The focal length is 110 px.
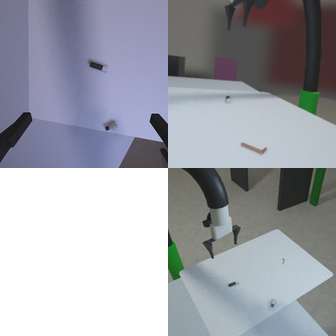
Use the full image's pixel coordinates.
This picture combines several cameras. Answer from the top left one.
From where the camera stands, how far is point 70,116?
387 millimetres

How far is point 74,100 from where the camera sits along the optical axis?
0.361 m

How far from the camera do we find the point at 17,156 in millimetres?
489

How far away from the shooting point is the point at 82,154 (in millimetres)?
457

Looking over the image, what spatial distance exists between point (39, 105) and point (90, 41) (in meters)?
0.259

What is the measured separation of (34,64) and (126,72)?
0.841 feet

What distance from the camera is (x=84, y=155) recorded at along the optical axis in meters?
0.458

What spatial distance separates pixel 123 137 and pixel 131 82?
0.712 feet

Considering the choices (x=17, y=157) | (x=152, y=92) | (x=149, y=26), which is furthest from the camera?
(x=17, y=157)

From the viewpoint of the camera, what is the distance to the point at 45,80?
0.343 metres

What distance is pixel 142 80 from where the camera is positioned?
0.318m

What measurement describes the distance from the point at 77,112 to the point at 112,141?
17.7 cm

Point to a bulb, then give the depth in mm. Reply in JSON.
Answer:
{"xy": [111, 126], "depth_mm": 367}

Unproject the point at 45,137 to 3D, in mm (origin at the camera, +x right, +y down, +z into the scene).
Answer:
(-143, 198, 433)

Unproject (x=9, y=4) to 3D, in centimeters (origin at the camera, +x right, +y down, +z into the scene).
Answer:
(-17.3, -18.6, 27.4)

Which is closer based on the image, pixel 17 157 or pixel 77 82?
pixel 77 82

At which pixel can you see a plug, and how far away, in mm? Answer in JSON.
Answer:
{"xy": [98, 66], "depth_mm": 301}

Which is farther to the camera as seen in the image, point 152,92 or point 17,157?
point 17,157

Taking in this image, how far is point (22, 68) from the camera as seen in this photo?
0.334 metres
